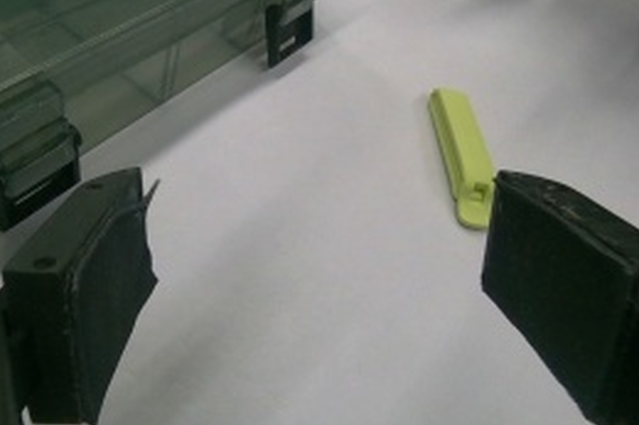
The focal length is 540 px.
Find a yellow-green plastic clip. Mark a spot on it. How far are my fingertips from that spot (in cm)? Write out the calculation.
Where the fingertips would meet: pixel (310, 208), depth ≈ 11.2 cm
Yellow-green plastic clip: pixel (463, 148), depth ≈ 20.2 cm
Ahead = object depth − fingertip depth = 20.2 − 11.2 = 9.0 cm
Right of the fingertips ≈ 6.6 cm
Down from the fingertips ≈ -2.1 cm
Straight-line distance = √(ahead² + right² + down²) = √(9.0² + 6.6² + (-2.1)²) = 11.4 cm
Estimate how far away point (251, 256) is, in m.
0.166
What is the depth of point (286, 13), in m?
0.198
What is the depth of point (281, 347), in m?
0.152
